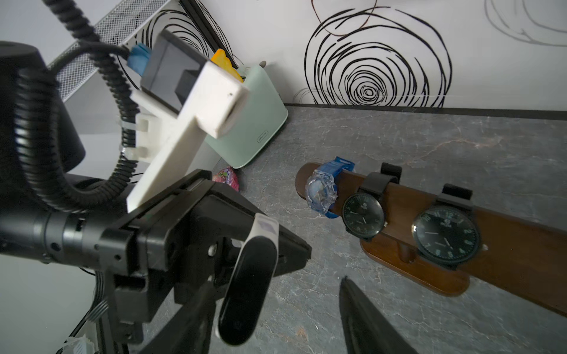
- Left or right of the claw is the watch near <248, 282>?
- left
